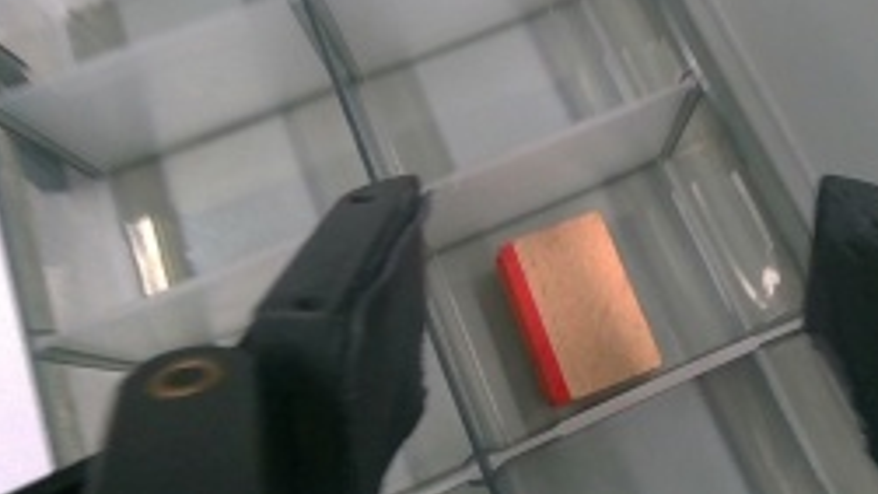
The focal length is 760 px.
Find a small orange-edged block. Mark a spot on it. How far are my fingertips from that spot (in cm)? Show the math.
Where the fingertips would meet: at (611, 240), depth: about 11.2 cm
Small orange-edged block: at (575, 306), depth: about 15.6 cm
Ahead = object depth - fingertip depth = 15.6 - 11.2 = 4.4 cm
Right of the fingertips: about -0.4 cm
Down from the fingertips: about 1.7 cm
Total distance = sqrt(ahead^2 + right^2 + down^2) = sqrt(4.4^2 + (-0.4)^2 + 1.7^2) = 4.7 cm
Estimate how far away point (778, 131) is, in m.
0.174
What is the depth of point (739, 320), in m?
0.173
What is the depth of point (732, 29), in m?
0.181
